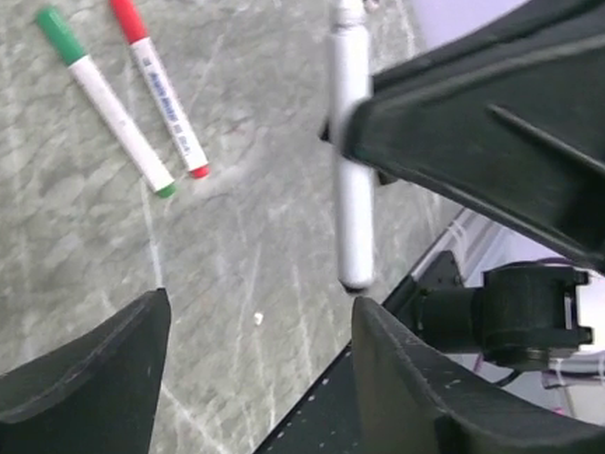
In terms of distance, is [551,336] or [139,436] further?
[551,336]

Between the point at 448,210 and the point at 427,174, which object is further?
the point at 448,210

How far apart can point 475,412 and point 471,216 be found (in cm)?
64.4

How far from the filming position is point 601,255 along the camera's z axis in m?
0.144

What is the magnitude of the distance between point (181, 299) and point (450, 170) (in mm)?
243

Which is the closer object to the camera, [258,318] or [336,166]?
[336,166]

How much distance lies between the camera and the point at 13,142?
0.276 m

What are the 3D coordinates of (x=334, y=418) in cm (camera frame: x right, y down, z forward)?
(2.5, 15.0, 42.8)

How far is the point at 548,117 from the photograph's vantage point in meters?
0.132

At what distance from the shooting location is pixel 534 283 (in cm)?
44.9

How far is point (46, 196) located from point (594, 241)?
0.834 ft

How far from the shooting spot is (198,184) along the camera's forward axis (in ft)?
1.200

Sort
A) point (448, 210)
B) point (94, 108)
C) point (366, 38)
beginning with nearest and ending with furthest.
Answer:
point (366, 38) → point (94, 108) → point (448, 210)

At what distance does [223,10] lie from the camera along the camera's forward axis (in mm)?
411

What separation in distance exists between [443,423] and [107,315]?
0.265 m

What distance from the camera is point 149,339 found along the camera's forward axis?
0.126 m

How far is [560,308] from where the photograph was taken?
1.435 ft

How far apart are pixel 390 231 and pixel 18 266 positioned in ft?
1.169

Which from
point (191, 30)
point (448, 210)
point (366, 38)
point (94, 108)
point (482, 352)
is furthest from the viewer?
point (448, 210)

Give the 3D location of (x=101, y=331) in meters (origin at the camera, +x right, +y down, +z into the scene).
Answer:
(-0.041, 0.021, 0.110)

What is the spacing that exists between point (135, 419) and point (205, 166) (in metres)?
0.259

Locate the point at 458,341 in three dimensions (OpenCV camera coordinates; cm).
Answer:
(14.1, 10.4, 49.9)

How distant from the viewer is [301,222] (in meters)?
0.440
